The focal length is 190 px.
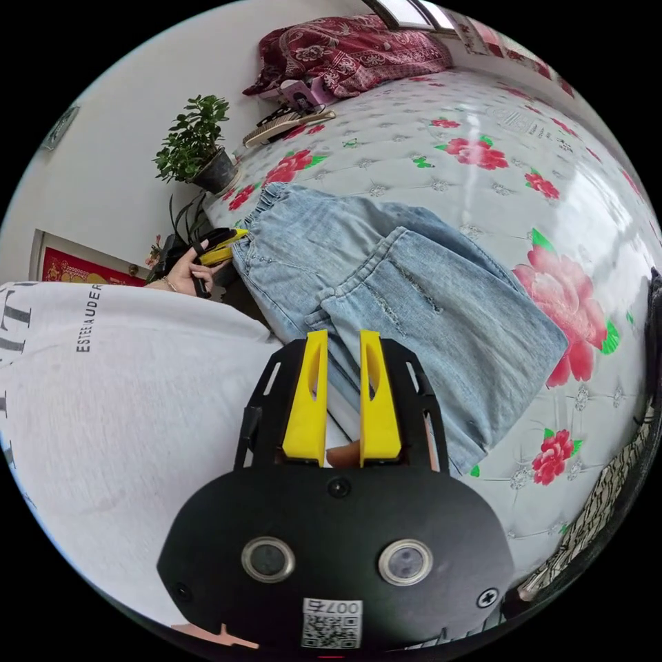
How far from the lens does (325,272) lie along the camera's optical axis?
11.66 inches

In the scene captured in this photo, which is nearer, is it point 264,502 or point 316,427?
point 264,502

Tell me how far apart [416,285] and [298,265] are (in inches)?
7.87

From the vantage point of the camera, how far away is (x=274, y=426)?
0.067m

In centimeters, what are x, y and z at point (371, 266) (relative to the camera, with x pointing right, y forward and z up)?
(5.5, 25.7, 10.1)

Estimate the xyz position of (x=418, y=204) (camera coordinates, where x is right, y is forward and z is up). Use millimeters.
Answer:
(143, 256, 221)

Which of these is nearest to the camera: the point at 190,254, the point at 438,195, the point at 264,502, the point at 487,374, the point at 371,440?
the point at 264,502

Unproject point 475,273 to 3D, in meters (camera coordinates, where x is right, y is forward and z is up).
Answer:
(0.174, 0.189, 0.079)

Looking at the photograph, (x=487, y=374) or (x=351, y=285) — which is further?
(x=351, y=285)

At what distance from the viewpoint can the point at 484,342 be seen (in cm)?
17.4

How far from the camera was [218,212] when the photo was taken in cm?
61.8

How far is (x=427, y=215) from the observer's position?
0.232 m

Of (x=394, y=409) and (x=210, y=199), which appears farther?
(x=210, y=199)

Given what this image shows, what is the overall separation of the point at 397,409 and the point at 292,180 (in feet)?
1.960

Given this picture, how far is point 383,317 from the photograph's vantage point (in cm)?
23.4

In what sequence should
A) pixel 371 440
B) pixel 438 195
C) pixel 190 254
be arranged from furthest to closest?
pixel 190 254, pixel 438 195, pixel 371 440

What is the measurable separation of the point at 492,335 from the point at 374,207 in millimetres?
252

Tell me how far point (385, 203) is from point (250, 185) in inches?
22.92

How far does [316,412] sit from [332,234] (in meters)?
0.307

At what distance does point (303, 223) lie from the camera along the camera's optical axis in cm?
33.2

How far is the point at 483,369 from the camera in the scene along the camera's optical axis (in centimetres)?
17.2

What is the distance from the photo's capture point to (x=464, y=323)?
18.8 cm

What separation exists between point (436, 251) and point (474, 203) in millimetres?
138
